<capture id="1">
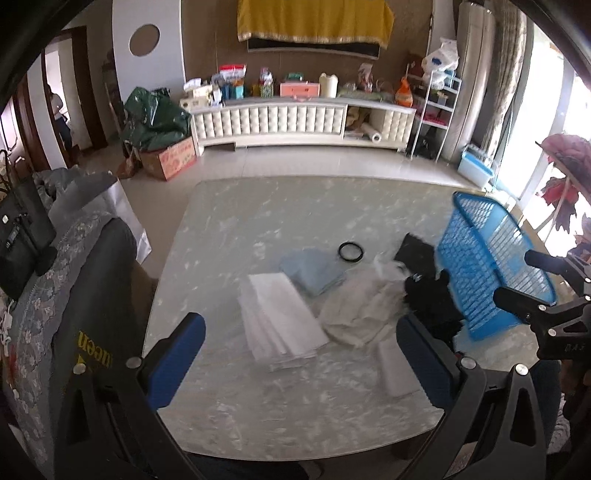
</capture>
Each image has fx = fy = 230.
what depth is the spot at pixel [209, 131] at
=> Depth: 1.34 m.
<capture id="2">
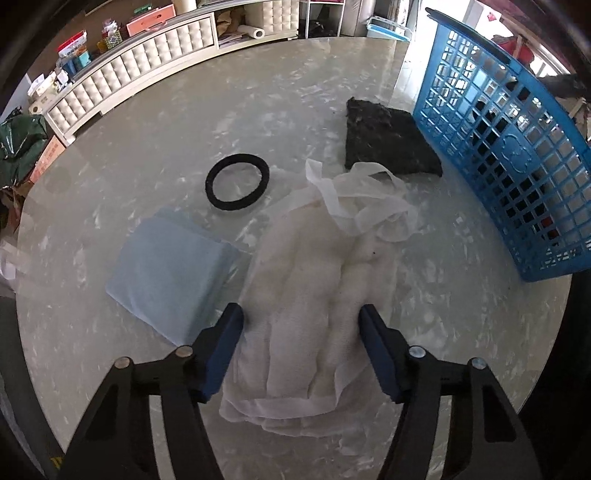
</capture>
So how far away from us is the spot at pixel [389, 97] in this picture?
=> Approximately 0.20 m.
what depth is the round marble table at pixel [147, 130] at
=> Around 0.17 m.
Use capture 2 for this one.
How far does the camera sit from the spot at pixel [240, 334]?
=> It's 0.10 m away.
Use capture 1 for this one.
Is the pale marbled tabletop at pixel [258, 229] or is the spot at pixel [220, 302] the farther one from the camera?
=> I'd go with the pale marbled tabletop at pixel [258, 229].
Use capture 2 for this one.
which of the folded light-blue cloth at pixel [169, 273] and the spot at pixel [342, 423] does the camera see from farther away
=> The folded light-blue cloth at pixel [169, 273] sits farther back.
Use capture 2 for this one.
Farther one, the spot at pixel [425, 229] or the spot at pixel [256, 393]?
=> the spot at pixel [425, 229]
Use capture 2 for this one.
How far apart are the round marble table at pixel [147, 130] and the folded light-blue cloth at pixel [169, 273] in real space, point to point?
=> Roughly 0.16 m in a straight line.
